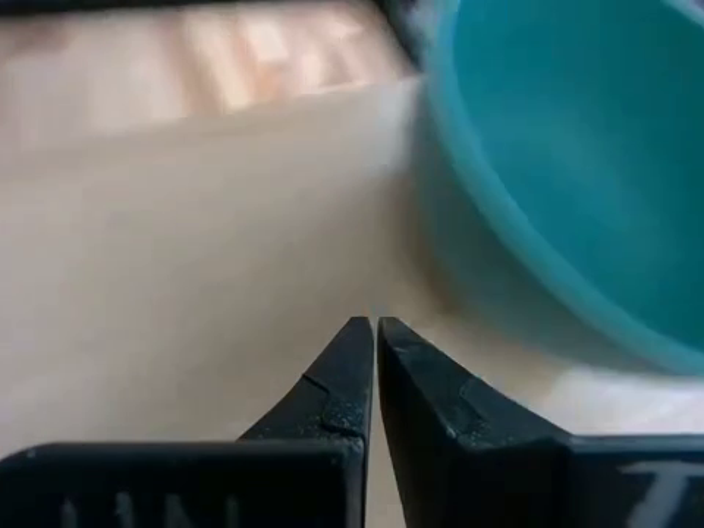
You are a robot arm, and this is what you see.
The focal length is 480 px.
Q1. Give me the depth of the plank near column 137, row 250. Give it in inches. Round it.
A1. approx. 6 in

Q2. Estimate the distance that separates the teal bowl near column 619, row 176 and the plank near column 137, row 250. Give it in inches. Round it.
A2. approx. 8 in

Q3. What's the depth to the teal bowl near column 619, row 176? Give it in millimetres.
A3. approx. 205 mm

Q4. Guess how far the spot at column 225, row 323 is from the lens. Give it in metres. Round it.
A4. approx. 0.15 m

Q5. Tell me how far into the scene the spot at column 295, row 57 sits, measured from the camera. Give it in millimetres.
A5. approx. 412 mm

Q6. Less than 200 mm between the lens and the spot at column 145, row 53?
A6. no

